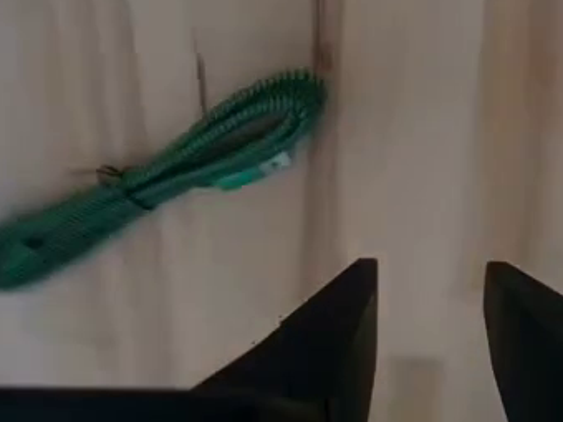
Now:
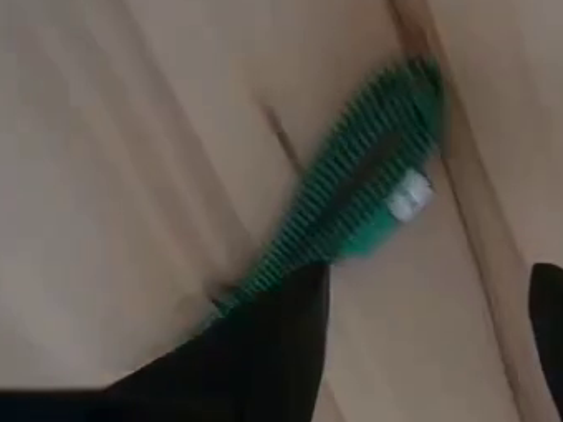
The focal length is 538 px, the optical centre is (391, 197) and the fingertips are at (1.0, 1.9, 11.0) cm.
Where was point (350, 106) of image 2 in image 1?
[260, 84]
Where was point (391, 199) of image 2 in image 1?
[261, 163]
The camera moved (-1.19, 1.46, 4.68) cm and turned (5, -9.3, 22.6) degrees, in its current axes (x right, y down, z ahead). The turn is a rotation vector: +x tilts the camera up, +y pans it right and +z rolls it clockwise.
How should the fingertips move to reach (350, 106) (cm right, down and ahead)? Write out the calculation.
In image 1: (260, 84)
Lens distortion: small
Without the rotation = (260, 84) rotated by (-5, 9.3, -22.6) degrees = (326, 174)
Parallax in y = 174 - 106 = 68 px
Pixels from centre = 174 - 197 = -23 px
Depth = (focal length * move down - pixels from centre * move ahead) / parallax = (538 * 1.46 - (-23) * 4.68) / 68 = (785.48 - (-107.64)) / 68 = 893.12 / 68 = 13.1 cm
Right of the camera = (x - centre x) * depth / focal length = (350 - 391) * 13.1 / 538 = -1.0 cm
Down from the camera = (y - centre y) * depth / focal length = (106 - 197) * 13.1 / 538 = -2.2 cm
Offset = (right, down, depth) - fingertips = (-1.0, -2.2, 13.1) - (1.0, 1.9, 11.0) = (-2.0, -4.1, 2.1) cm
Between the fingers? no
